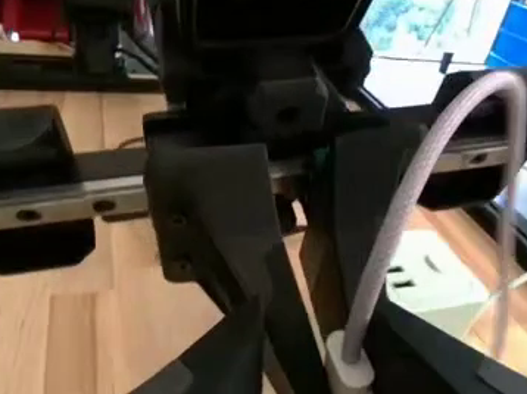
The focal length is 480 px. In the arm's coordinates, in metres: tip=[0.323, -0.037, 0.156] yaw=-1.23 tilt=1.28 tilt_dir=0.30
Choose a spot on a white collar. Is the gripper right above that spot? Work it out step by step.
White collar: at (349, 369)
Where the gripper would land: (318, 323)
Gap right in the image ≈ 0.006 m
Gap up in the image ≈ -0.012 m
Image right, in the arm's axes = (cos(yaw), sin(yaw)) = (cos(-1.23), sin(-1.23)) = (0.334, -0.942)
Image up, in the arm's axes = (-sin(yaw), cos(yaw)) = (0.942, 0.334)
Move = gap right · image right + gap up · image up = 0.006 · (0.334, -0.942) + (-0.012) · (0.942, 0.334) = (-0.009, -0.010) m
New position = tip + move = (0.323, -0.037) + (-0.009, -0.010) = (0.314, -0.047) m
Distance to move = √((-0.009)² + (-0.010)²) = 0.013 m
Lined up (within 0.02 m)? 0.013 < 0.02, so yes
